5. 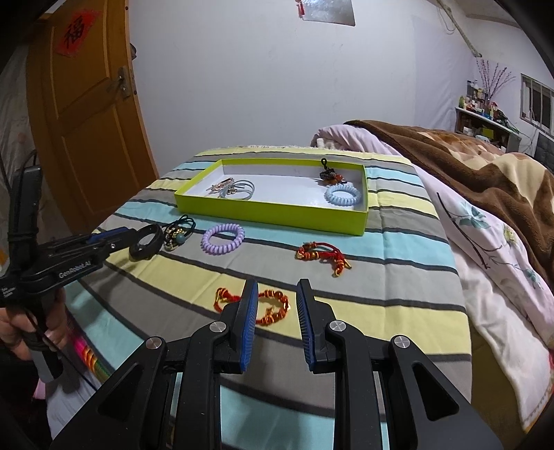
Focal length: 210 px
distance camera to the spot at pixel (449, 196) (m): 0.35
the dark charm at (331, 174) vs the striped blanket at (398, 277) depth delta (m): 0.14
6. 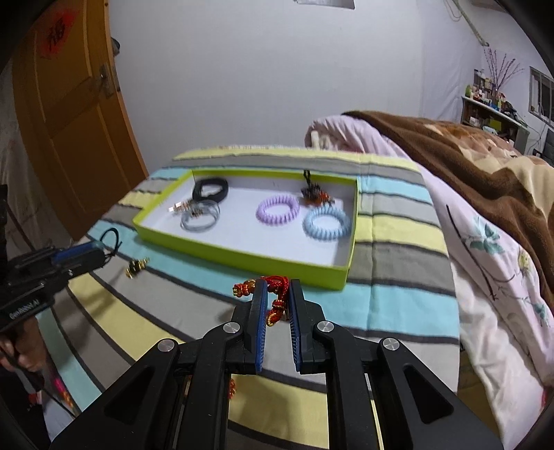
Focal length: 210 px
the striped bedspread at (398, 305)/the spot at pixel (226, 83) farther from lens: spot at pixel (226, 83)
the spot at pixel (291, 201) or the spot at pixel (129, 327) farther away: spot at pixel (291, 201)
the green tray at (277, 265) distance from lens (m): 0.18
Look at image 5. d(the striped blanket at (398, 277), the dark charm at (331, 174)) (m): 0.20
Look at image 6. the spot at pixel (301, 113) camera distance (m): 1.20
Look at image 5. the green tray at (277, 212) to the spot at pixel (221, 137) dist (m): 1.24
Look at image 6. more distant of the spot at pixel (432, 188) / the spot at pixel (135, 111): spot at pixel (135, 111)
